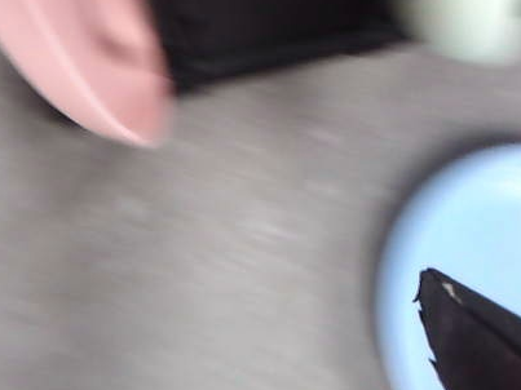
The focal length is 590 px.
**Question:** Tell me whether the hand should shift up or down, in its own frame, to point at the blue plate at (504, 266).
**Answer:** down

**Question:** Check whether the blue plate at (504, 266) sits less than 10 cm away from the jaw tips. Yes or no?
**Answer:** no

